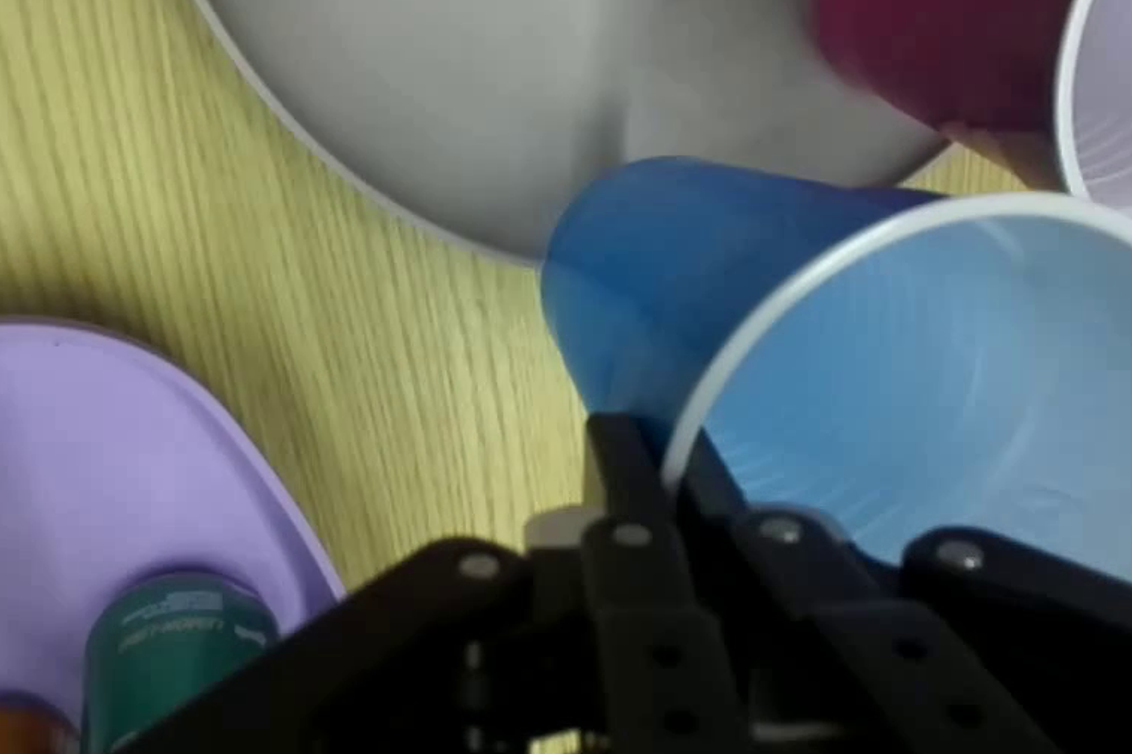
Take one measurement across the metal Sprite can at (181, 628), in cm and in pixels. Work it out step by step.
Actual span ≈ 5.1 cm
Edge pixels: (86, 692), (245, 586)
Span in the image = √((245 - 86)² + (692 - 586)²) = 191 px
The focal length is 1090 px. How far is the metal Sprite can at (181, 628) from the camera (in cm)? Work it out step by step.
Depth = focal length × actual span / span in the image = 1090 × 5.1 / 191 = 29.1 cm
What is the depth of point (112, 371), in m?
0.288
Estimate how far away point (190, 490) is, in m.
0.309
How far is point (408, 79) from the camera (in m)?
0.274
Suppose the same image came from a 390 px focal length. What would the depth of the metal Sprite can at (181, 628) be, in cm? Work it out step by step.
Depth = focal length × actual span / span in the image = 390 × 5.1 / 191 = 10.4 cm
